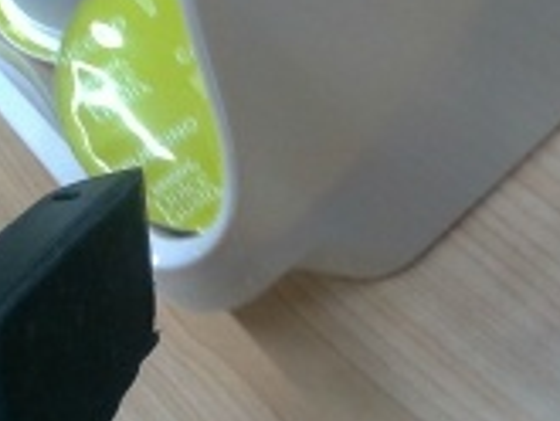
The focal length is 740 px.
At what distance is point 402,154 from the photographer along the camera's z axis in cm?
14.5

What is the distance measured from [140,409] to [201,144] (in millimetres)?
71

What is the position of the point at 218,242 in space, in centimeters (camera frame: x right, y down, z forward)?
(-0.9, 0.5, 12.2)

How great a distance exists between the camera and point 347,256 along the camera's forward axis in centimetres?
15.4

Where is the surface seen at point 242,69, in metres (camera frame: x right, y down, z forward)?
(-0.005, -0.020, 0.103)

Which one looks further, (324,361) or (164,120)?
(324,361)

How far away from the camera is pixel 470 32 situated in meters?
0.135

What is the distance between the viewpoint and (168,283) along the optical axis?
0.427ft

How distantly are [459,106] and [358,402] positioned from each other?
6.7 centimetres

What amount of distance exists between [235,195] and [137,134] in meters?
0.029

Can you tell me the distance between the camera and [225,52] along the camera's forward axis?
0.100 metres

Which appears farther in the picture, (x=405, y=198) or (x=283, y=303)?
(x=283, y=303)

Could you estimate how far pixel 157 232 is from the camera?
13.2 centimetres

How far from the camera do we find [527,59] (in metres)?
0.157

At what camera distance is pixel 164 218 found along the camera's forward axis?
0.134 m

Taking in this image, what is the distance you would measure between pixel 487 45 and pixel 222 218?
6.5 centimetres

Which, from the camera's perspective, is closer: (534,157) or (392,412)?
(392,412)
